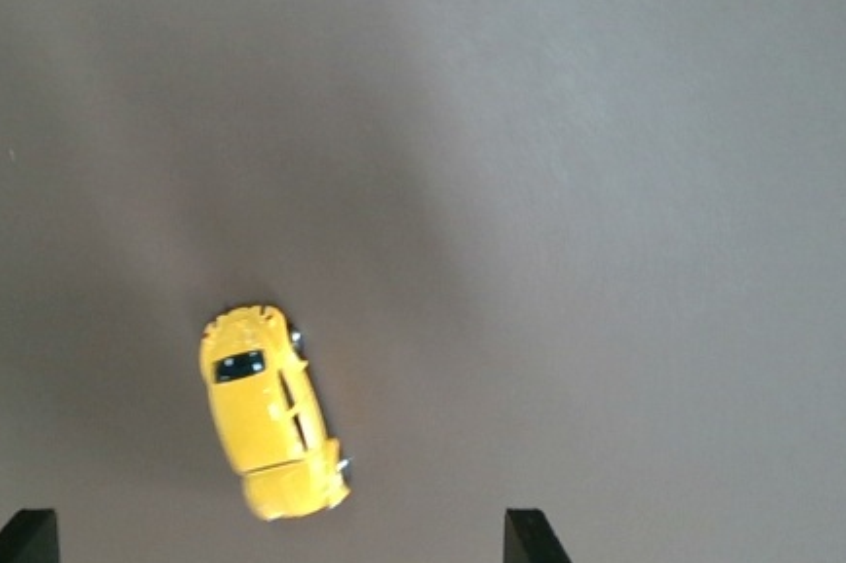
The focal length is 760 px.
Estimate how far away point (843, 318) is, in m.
0.33
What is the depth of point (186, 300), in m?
0.37
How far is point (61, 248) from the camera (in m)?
0.37
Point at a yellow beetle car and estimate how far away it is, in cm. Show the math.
Position in the image: (279, 445)
Edge pixels: (232, 311), (306, 514)
Span in pixels = √((306 - 232)² + (514 - 311)²) = 216 px
Physical span ≈ 10.2 cm
Depth = focal length × physical span / span in pixels = 760 × 10.2 / 216 = 35.9 cm
